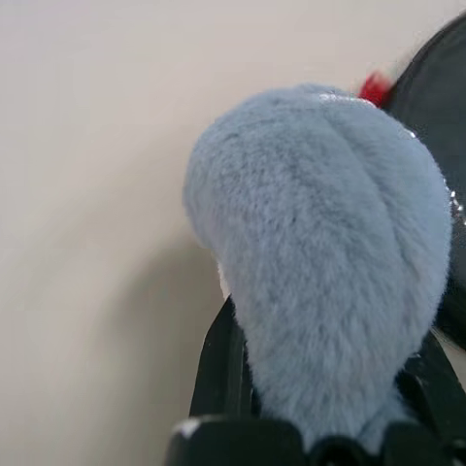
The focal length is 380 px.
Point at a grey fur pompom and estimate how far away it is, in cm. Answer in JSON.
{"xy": [327, 251], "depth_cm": 5.8}
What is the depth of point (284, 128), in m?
0.067
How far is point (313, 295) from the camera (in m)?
0.058
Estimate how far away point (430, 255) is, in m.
0.061
